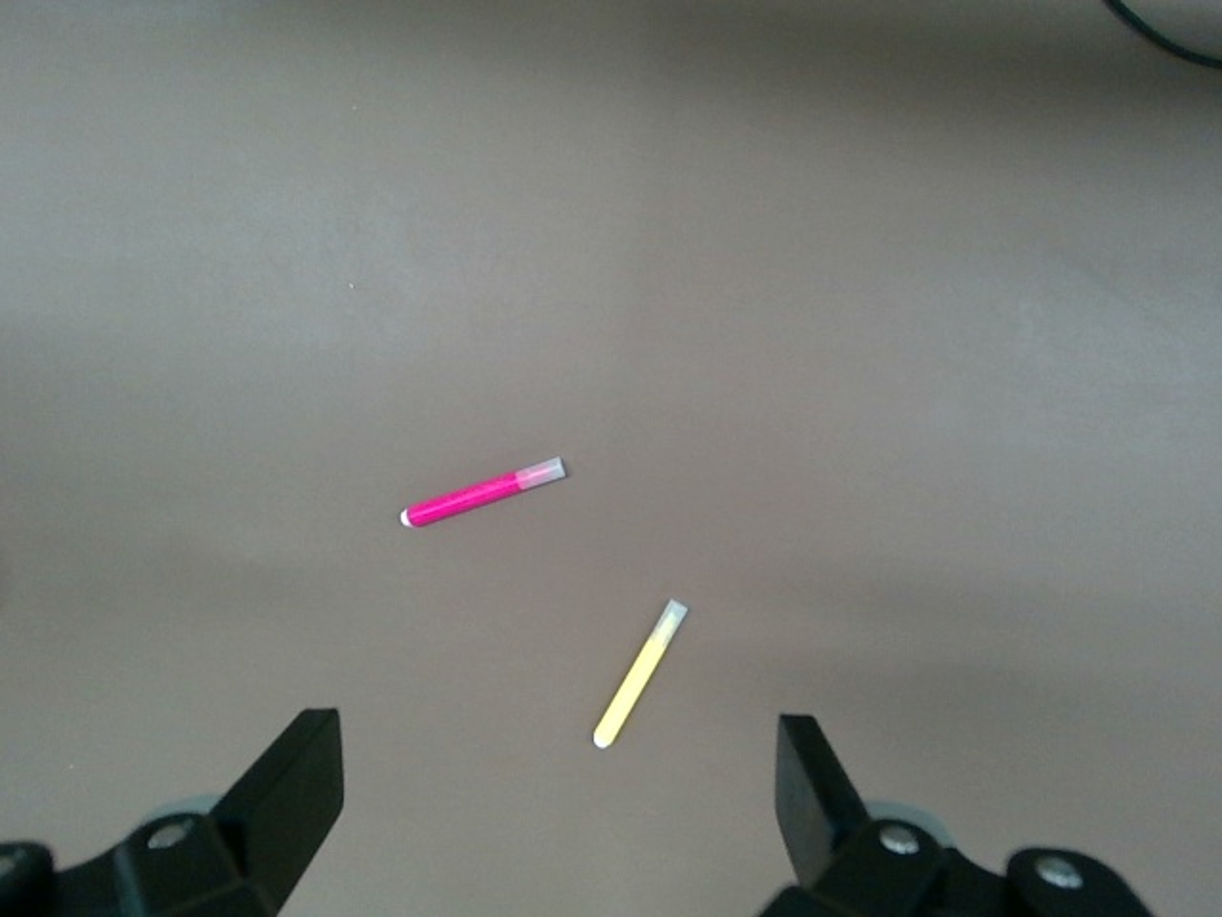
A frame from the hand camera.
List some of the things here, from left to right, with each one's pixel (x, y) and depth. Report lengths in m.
1. pink marker: [421, 514]; 0.579 m
2. yellow marker: [631, 688]; 0.586 m

